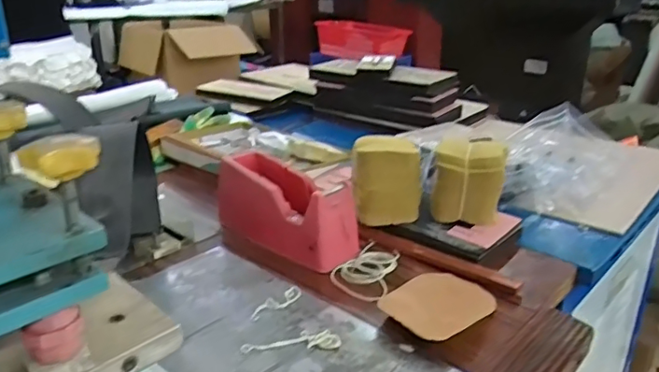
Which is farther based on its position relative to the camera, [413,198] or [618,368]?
[618,368]

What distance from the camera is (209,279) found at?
629 millimetres

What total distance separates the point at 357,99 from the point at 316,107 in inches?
4.91

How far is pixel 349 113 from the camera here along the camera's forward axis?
116.5cm

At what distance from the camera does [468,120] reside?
4.000ft

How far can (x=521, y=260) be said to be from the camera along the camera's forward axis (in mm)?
712

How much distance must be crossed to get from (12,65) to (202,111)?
53.21 inches

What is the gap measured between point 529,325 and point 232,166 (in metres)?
0.388

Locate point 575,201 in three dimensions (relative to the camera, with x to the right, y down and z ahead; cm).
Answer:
(33.4, 2.1, 77.1)

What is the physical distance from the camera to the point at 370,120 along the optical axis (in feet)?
3.757

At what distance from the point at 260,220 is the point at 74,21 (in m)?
2.100

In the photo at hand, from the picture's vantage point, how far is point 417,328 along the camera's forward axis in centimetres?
52.1

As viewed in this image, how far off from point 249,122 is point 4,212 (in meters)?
0.783

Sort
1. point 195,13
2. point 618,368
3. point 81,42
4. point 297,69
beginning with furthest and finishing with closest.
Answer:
point 195,13 > point 81,42 > point 297,69 > point 618,368

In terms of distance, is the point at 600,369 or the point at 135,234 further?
the point at 600,369

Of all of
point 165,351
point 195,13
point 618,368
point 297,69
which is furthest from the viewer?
point 195,13

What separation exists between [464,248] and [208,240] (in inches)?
12.80

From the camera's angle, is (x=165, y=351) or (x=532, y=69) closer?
(x=165, y=351)

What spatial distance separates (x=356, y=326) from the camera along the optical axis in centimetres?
55.6

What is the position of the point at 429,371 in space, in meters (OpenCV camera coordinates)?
(0.088, 0.162, 0.496)

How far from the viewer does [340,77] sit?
1144mm

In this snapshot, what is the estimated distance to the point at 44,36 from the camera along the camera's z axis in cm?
223.5

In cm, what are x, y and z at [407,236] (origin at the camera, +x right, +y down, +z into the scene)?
(9.6, 6.1, 69.7)
